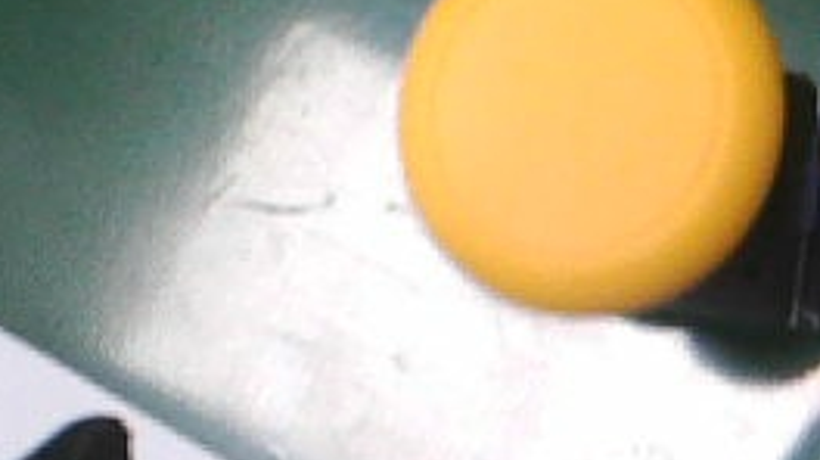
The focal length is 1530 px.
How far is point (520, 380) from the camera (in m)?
0.215
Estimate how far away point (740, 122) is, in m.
0.137
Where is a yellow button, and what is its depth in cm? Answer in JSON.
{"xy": [594, 76], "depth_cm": 14.0}
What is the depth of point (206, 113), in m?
0.235
